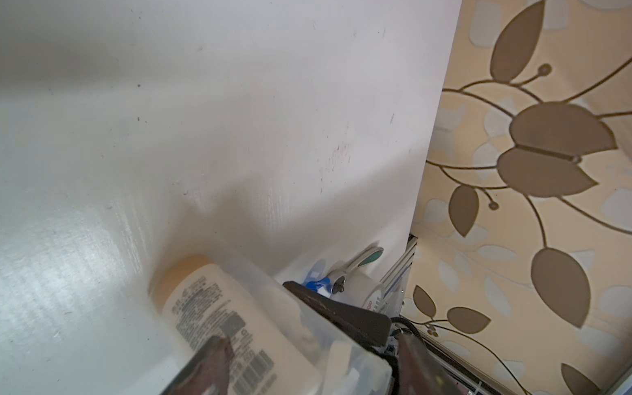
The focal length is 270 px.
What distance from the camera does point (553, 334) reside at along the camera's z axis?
0.550 metres

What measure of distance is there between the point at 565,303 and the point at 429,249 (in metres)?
0.254

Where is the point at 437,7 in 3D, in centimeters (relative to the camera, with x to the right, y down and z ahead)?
(15.5, -22.8, 34.8)

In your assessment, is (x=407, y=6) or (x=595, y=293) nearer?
(x=407, y=6)

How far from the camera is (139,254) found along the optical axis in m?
0.162

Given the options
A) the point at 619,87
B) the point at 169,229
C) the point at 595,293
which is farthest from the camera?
the point at 595,293

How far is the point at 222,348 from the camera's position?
8.4cm

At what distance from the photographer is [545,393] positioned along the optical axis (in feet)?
1.972

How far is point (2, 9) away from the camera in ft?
0.311

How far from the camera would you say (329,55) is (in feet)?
0.743

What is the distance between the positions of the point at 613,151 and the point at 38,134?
63.6 cm

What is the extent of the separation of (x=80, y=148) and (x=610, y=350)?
79.2 centimetres

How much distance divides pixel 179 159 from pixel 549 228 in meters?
0.606

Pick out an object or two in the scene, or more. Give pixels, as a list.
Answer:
- orange cap (180, 275)

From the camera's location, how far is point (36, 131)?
11.1 centimetres

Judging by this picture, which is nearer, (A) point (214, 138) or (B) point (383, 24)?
(A) point (214, 138)

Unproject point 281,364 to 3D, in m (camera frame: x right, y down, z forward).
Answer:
(-0.016, 0.072, 0.127)

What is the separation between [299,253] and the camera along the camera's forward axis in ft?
0.956
